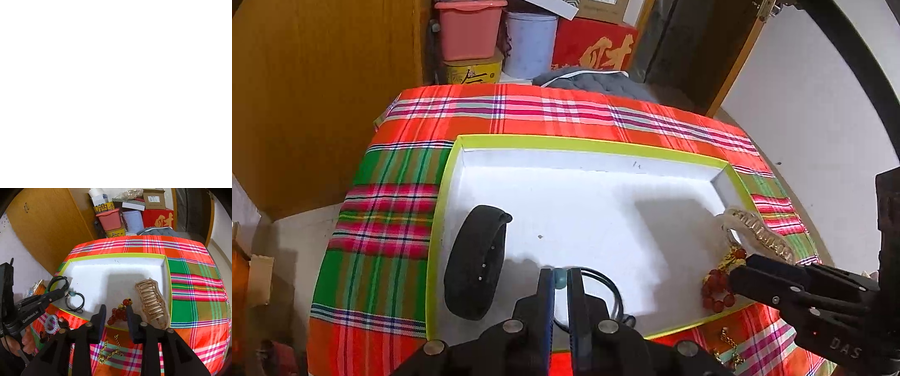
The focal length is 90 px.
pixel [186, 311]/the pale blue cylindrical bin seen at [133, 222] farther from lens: pale blue cylindrical bin seen at [133, 222]
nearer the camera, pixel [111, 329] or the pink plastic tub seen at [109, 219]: pixel [111, 329]
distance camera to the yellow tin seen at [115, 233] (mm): 769
